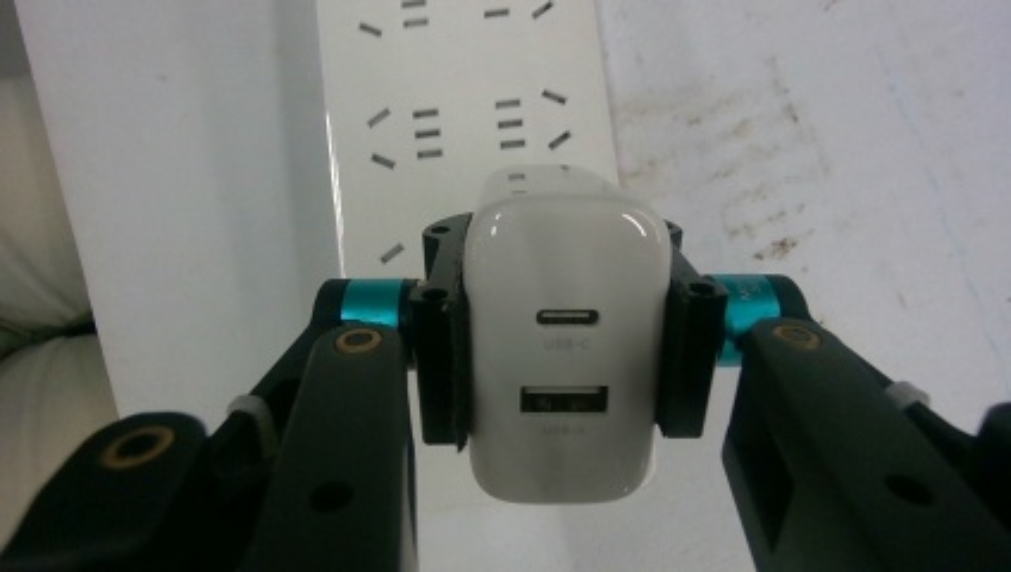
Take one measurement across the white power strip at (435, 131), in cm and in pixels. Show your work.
Actual size ≈ 8.5 cm
Opposite edges: (330, 141), (608, 117)
Size in the image = sqrt((608 - 330)^2 + (141 - 117)^2) = 279 px
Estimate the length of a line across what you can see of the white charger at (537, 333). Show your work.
Actual size ≈ 3.2 cm
Opposite edges: (470, 331), (661, 338)
Size in the image = sqrt((661 - 470)^2 + (338 - 331)^2) = 191 px
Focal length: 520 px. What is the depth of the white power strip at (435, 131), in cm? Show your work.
Distance from the camera = focal length * actual size / size in the image = 520 * 8.5 / 279 = 15.8 cm
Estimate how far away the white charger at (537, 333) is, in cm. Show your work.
Distance from the camera = focal length * actual size / size in the image = 520 * 3.2 / 191 = 8.7 cm
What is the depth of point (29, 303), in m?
0.314
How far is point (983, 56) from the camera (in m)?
0.189
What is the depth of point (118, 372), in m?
0.181
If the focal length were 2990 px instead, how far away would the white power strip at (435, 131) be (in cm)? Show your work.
Distance from the camera = focal length * actual size / size in the image = 2990 * 8.5 / 279 = 91.1 cm
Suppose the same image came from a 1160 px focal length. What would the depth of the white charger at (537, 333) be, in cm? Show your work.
Distance from the camera = focal length * actual size / size in the image = 1160 * 3.2 / 191 = 19.4 cm
